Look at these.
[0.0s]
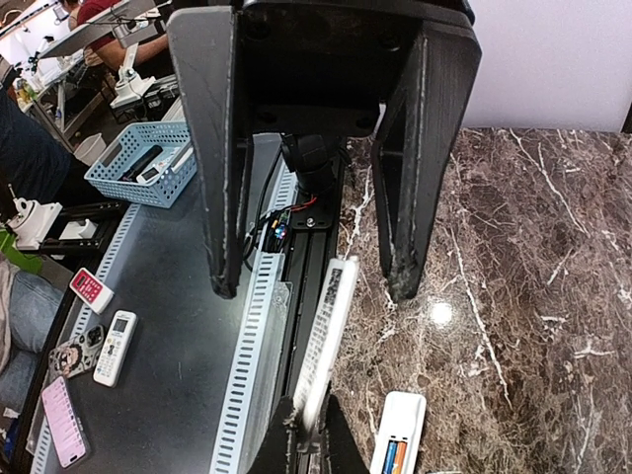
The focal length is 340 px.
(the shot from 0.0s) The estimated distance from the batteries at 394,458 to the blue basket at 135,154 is 900mm.
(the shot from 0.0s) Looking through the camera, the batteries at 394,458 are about 311mm away.
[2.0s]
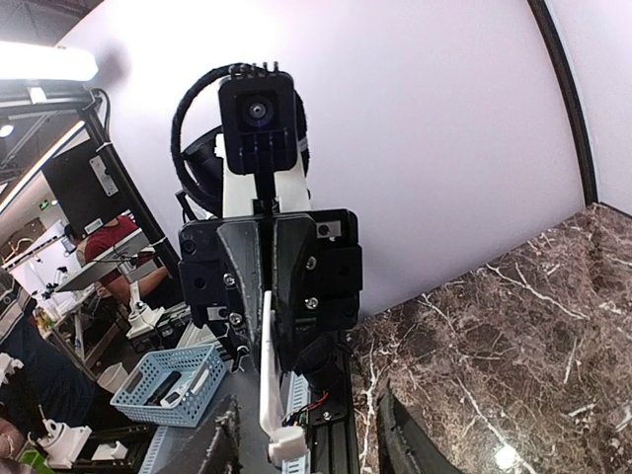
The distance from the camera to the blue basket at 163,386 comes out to 805mm.
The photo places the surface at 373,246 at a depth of 724mm.
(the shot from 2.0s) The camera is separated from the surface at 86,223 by 741mm.
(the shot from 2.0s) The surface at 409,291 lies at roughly 761mm from the camera.
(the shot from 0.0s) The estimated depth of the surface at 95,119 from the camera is 2993mm.
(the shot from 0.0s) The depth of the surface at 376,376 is 392mm.
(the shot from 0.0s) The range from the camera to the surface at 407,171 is 84mm.
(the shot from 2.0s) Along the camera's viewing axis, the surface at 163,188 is 681mm out.
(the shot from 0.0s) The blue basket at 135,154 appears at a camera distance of 829mm.
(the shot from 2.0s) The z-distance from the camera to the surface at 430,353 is 550mm.
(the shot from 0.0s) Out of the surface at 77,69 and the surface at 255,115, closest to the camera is the surface at 255,115.
